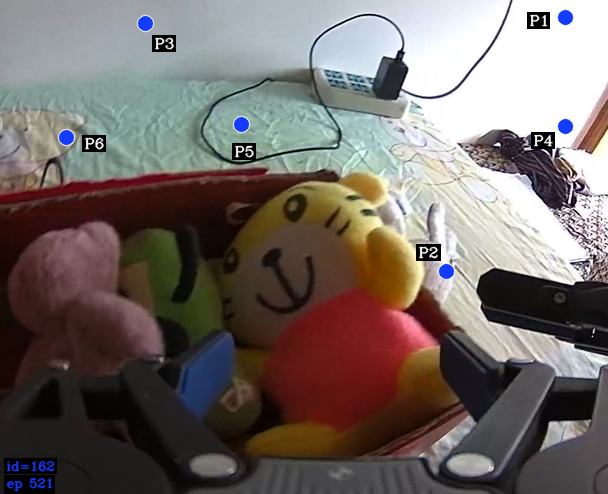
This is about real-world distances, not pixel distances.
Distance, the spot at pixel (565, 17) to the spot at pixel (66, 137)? 113.2 cm
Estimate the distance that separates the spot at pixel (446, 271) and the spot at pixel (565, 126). 120.1 cm
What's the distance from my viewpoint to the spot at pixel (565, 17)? 86.5 cm
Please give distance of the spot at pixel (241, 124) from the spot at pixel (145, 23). 21.9 cm
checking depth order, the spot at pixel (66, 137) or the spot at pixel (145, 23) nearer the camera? the spot at pixel (66, 137)
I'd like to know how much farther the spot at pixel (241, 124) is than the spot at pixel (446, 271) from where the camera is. 21.8 cm
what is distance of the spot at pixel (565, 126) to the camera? 122.1 cm
